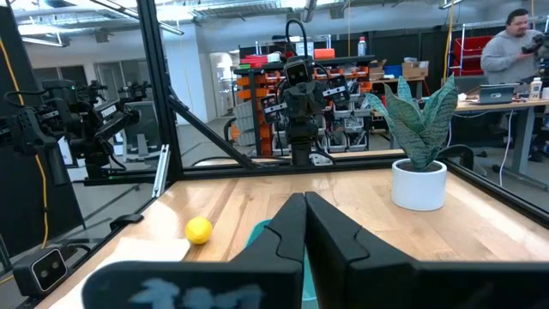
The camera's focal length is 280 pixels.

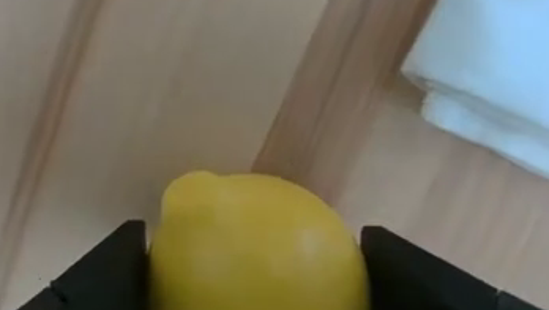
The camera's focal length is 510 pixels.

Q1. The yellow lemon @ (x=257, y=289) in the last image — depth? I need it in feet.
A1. 0.3 ft.

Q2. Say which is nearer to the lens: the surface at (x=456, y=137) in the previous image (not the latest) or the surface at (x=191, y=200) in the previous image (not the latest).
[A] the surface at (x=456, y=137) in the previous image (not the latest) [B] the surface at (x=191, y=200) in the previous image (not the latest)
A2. B

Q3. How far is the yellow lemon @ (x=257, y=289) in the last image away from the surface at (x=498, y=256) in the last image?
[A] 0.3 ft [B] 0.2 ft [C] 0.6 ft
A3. A

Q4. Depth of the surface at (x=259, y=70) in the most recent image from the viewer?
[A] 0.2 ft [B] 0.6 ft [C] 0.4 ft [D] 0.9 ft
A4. C

